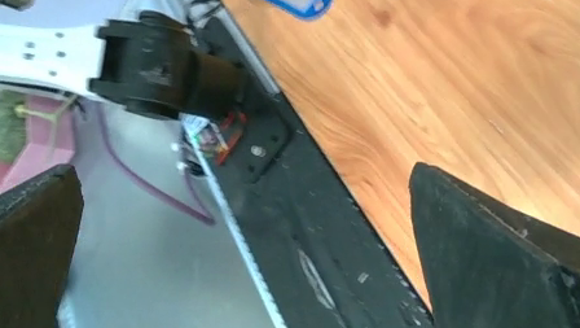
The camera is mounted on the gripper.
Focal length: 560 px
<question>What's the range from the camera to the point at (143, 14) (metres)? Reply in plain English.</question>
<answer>The camera sees the point at (143, 14) at a depth of 0.463 meters.</answer>
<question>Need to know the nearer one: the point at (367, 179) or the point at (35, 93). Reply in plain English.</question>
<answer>Of the point at (35, 93) and the point at (367, 179), the one nearer the lens is the point at (367, 179).</answer>
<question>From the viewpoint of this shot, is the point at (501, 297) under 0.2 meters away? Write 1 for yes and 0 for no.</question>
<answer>1</answer>
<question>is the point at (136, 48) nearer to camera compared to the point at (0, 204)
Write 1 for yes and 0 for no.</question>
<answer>0</answer>
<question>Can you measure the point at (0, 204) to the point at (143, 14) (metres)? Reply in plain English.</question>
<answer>The Euclidean distance from the point at (0, 204) to the point at (143, 14) measures 0.386 meters.</answer>
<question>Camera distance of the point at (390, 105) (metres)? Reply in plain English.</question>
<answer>The point at (390, 105) is at a depth of 0.437 meters.</answer>
